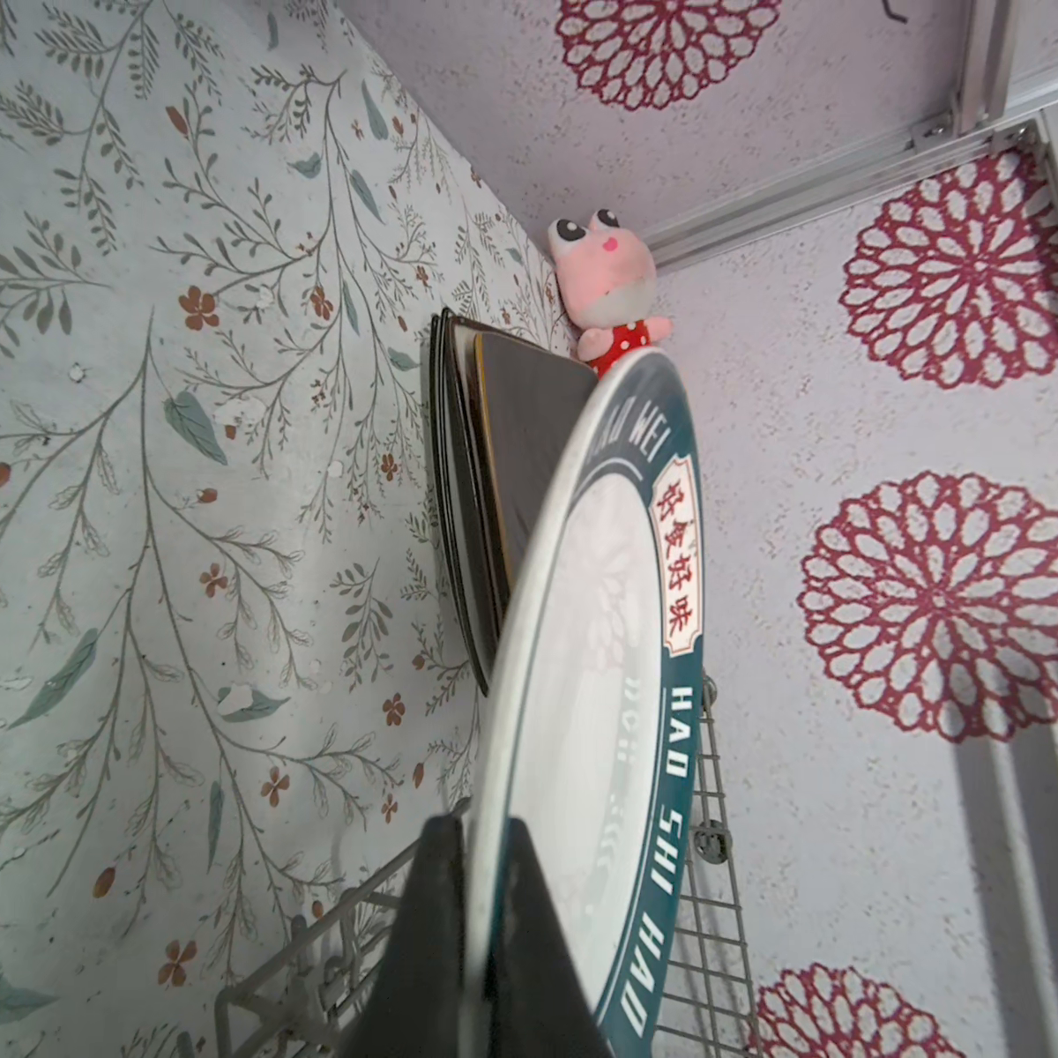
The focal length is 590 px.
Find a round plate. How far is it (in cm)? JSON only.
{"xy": [592, 740], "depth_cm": 16.4}
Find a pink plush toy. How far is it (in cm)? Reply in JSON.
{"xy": [604, 266], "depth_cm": 56.6}
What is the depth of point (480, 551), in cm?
33.9
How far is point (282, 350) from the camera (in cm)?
29.2
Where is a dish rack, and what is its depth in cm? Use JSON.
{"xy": [299, 1001], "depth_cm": 24.7}
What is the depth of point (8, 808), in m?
0.175
